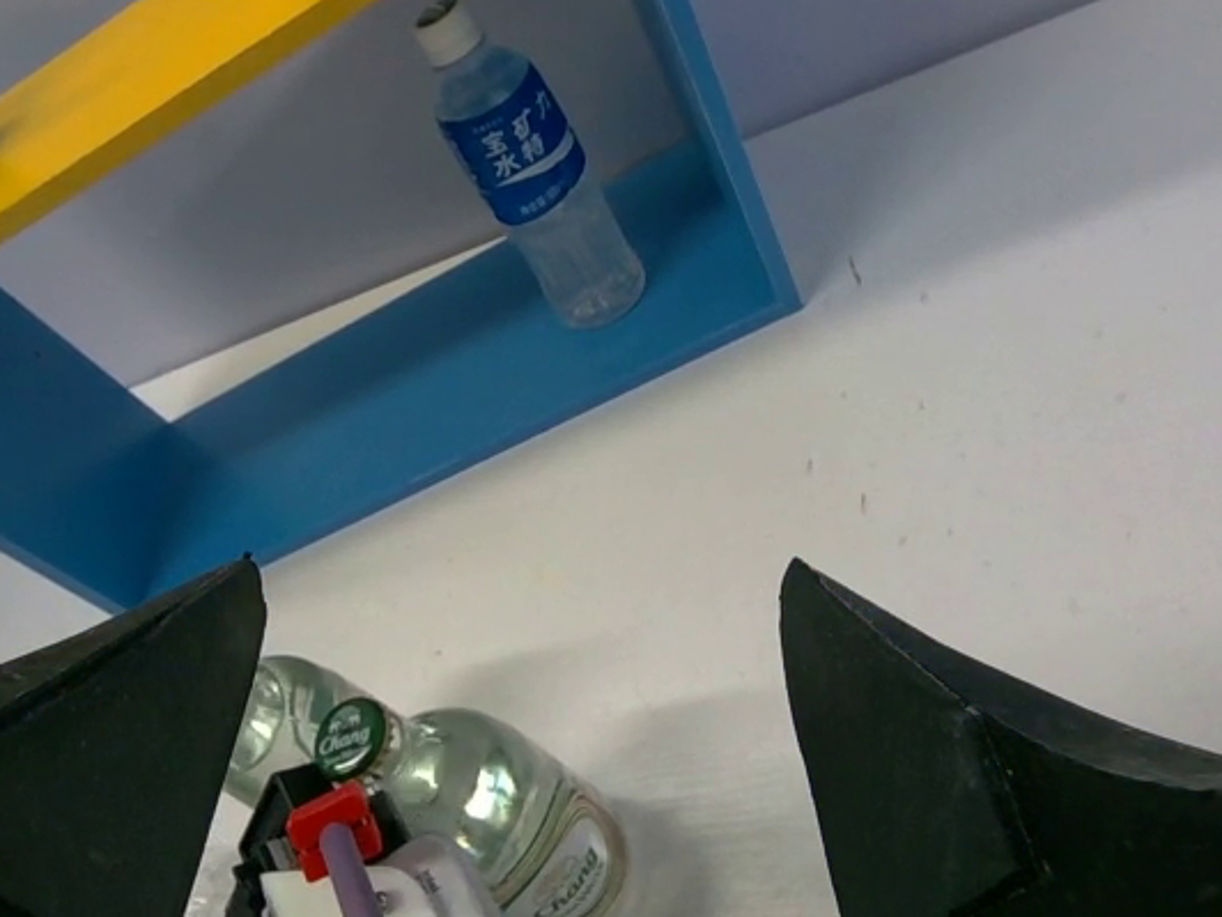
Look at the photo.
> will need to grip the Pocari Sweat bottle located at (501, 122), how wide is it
2.4 in
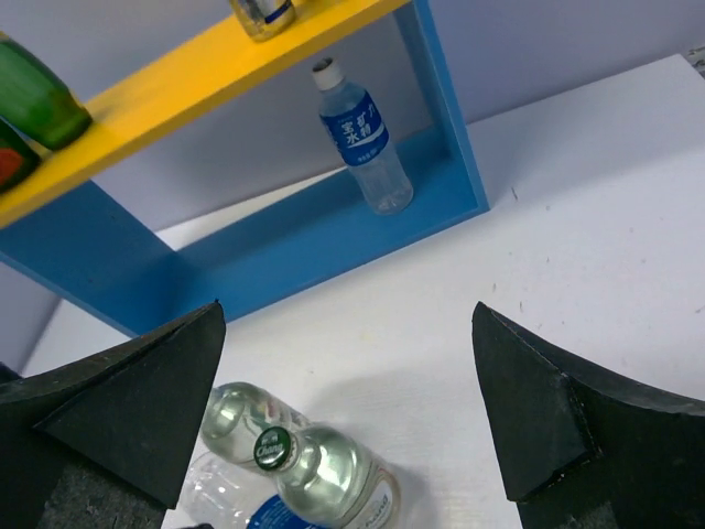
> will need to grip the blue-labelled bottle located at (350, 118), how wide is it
2.4 in
